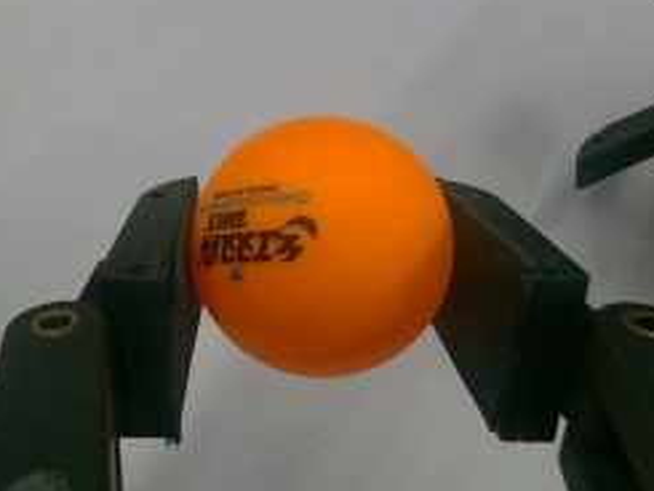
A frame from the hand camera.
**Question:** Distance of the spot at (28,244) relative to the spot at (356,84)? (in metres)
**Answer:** It comes to 0.151 m.

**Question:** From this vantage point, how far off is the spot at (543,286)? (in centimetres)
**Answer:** About 7.5 cm from the camera.

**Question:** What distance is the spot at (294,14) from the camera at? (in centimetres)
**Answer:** The depth is 25.5 cm.

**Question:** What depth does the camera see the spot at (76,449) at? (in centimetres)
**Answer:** Depth: 5.2 cm.

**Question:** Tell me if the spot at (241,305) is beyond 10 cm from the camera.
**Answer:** No

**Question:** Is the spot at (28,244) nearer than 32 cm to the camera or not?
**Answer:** Yes

